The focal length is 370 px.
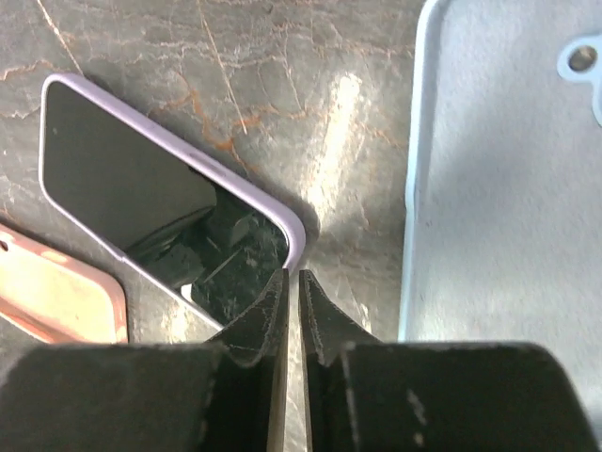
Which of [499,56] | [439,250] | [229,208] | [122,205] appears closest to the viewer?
[499,56]

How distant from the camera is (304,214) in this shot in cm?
15.6

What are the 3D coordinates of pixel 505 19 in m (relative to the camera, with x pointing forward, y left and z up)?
(0.104, -0.059, 0.059)

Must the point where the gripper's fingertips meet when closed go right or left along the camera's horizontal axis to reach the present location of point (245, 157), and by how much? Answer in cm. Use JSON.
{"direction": "left", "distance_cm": 2.1}

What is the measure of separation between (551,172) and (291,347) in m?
0.132

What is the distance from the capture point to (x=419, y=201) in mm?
129

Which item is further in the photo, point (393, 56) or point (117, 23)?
point (117, 23)

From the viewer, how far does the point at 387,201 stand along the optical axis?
13.9 cm

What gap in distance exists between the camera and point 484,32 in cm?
10.7

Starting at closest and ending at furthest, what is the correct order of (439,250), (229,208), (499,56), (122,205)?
(499,56) → (439,250) → (229,208) → (122,205)

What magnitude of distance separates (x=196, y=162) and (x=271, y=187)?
3.3 cm

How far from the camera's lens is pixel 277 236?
0.492 ft

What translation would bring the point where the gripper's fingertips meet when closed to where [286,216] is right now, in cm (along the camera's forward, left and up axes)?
(0.2, 0.3, 2.5)

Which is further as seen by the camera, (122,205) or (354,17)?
(122,205)

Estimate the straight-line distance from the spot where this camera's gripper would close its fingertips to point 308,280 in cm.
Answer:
1.9

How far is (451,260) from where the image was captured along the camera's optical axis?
13.3cm

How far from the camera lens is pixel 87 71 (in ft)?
0.588

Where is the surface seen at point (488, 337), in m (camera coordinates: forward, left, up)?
(0.138, -0.071, -0.042)

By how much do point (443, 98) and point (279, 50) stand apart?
0.062 m

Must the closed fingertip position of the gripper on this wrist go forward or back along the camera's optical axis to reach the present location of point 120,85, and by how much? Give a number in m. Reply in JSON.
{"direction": "forward", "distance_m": 0.025}

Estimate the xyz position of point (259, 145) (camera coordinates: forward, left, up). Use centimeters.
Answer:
(15.4, 1.7, 3.4)

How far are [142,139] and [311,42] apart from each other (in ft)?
0.281

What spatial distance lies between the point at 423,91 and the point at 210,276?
0.120m

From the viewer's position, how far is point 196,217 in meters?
0.165

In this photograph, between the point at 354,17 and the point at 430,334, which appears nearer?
the point at 354,17

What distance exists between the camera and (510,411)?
3.1cm

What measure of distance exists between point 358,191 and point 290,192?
0.097 ft
